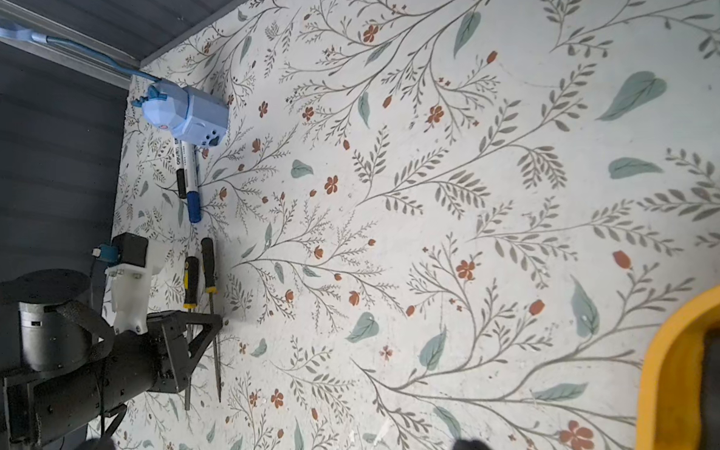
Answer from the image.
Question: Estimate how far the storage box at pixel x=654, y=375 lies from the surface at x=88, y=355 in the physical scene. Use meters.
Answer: 0.350m

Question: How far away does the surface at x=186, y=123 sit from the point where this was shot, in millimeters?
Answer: 468mm

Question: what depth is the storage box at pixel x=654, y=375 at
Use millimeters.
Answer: 191mm

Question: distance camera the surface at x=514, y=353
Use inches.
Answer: 11.2in

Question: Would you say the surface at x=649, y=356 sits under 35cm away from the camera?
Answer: yes

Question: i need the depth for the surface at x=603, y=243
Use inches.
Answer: 10.5in

